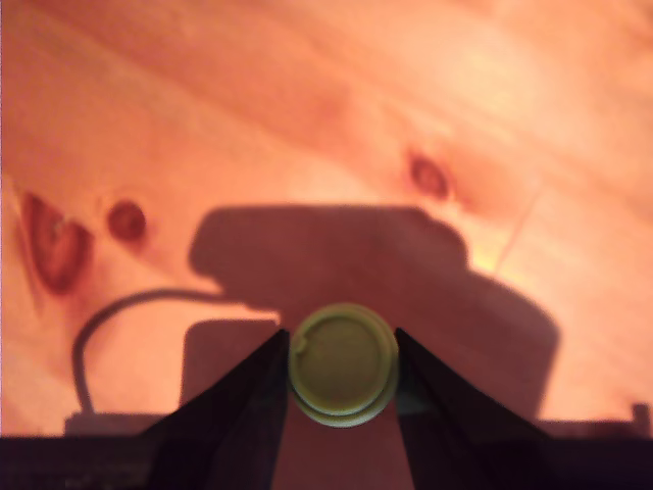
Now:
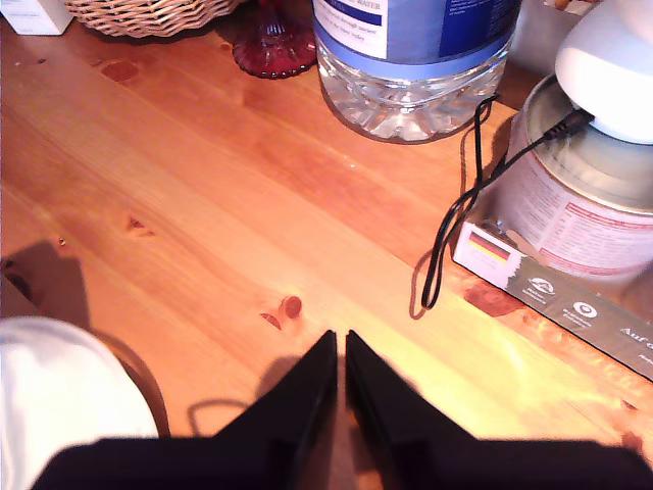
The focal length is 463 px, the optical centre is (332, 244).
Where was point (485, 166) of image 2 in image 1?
out of view
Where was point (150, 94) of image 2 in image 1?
out of view
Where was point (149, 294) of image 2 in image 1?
out of view
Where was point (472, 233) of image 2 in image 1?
out of view
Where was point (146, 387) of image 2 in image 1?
out of view
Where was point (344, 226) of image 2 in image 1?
out of view
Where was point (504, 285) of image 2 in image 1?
out of view
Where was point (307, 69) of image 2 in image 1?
out of view
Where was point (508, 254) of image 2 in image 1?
out of view
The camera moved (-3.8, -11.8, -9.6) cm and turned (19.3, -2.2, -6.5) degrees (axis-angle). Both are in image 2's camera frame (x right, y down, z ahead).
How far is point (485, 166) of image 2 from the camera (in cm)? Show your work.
Same point in image 1: out of view, so can't triangulate
Depth by eye ≈ 37.9 cm
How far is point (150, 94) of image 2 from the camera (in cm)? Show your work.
Same point in image 1: out of view, so can't triangulate
Depth by eye ≈ 44.5 cm
